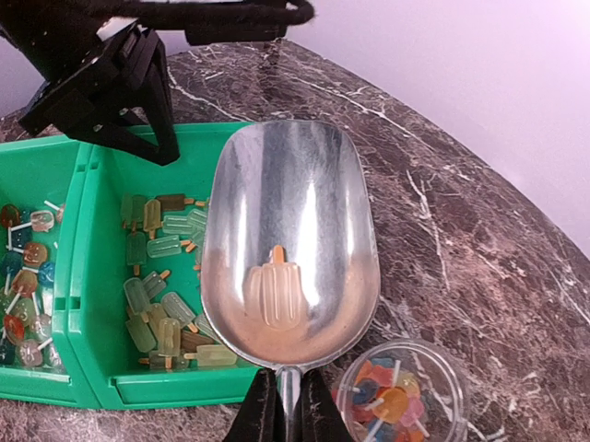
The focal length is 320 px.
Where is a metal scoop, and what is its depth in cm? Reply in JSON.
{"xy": [289, 189], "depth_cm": 11.7}
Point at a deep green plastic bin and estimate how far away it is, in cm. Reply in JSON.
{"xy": [41, 169], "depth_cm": 19.4}
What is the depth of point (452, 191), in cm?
37.1
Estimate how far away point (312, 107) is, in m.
0.445
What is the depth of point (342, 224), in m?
0.109
